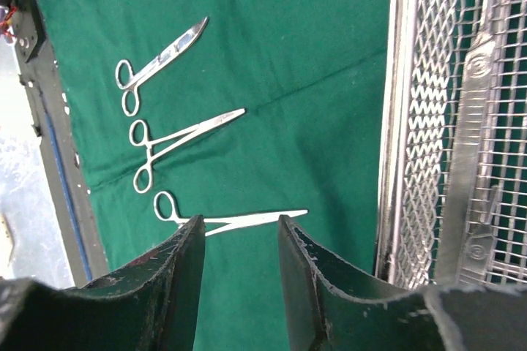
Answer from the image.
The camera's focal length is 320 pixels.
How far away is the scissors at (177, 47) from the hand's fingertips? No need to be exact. Estimated at 16 centimeters.
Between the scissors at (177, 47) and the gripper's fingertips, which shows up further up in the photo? The scissors at (177, 47) is further up in the photo.
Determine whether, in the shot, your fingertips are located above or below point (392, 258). The fingertips appear above point (392, 258) in the shot.
